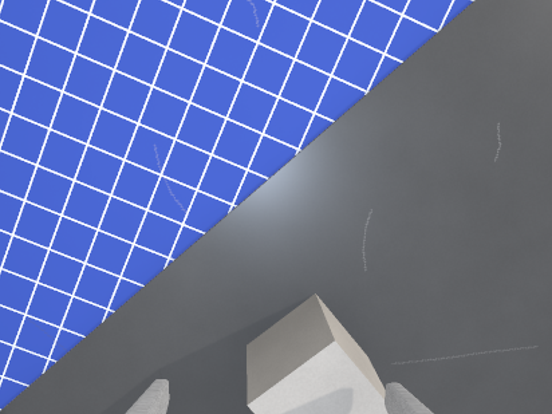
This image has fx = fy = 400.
Euclidean distance pixel (446, 85) to the cube at (314, 381): 4.4 inches
Euclidean distance pixel (194, 378) to pixel (241, 122): 4.1 inches
Euclidean distance pixel (323, 12) to pixel (524, 223): 4.3 inches
Euclidean distance pixel (444, 228) to pixel (338, 102): 2.5 inches
sensor-to-pixel (444, 228) distance: 6.2 inches
camera distance difference pixel (194, 378) vs the cube at (314, 381): 1.4 inches
